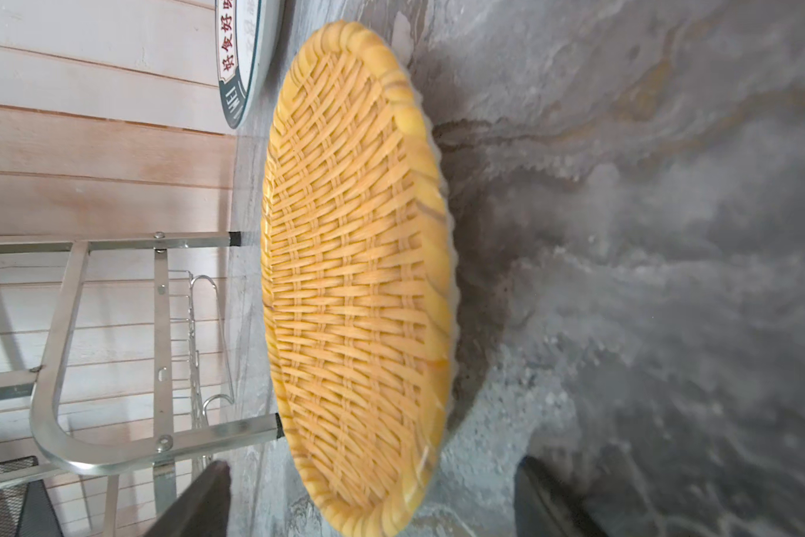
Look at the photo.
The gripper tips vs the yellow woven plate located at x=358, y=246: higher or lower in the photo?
lower
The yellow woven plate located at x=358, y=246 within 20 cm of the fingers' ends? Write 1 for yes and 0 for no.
1
